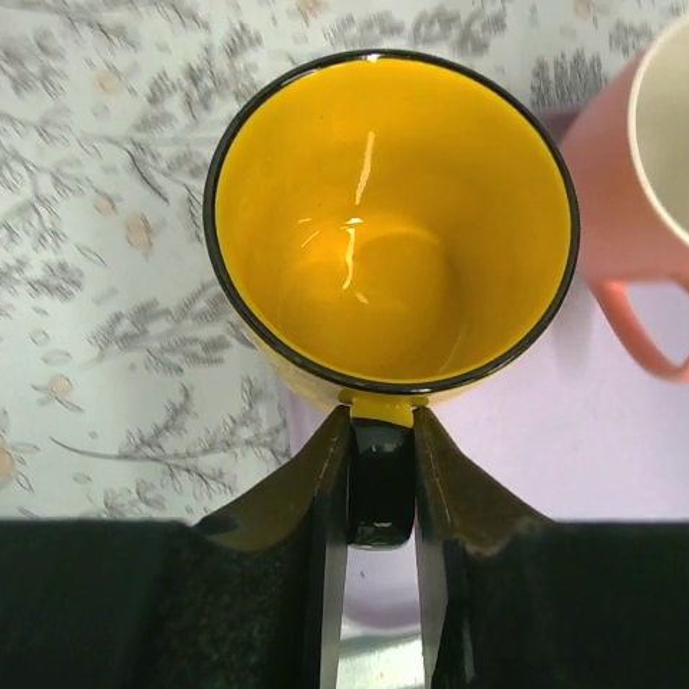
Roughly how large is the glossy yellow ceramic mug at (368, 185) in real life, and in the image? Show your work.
Actual size ≈ 8.7 cm
Edge pixels: (294, 70), (489, 373)
Size in the image = √((489 - 294)² + (373 - 70)²) = 360 px
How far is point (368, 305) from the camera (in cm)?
19.2
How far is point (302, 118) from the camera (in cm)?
14.3
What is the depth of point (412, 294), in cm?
19.4
